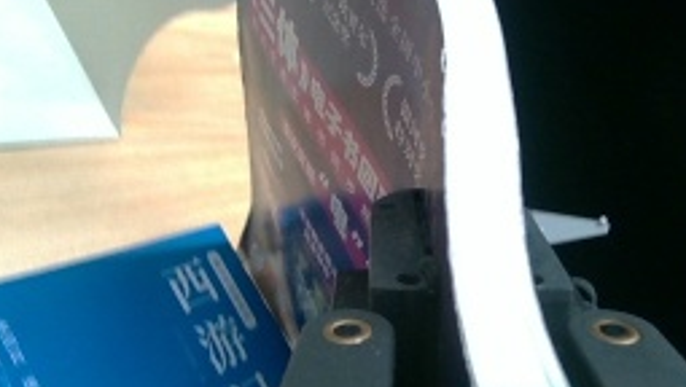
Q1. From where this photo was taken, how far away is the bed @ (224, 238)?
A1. This image doesn't seem to have a bed in it.

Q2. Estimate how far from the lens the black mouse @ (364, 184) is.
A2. There isn't a black mouse in this view.

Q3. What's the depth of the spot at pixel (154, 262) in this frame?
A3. About 29 cm from the camera.

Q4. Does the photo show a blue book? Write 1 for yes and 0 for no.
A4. 1

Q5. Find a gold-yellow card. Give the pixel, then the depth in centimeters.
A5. I can't see the gold-yellow card here.

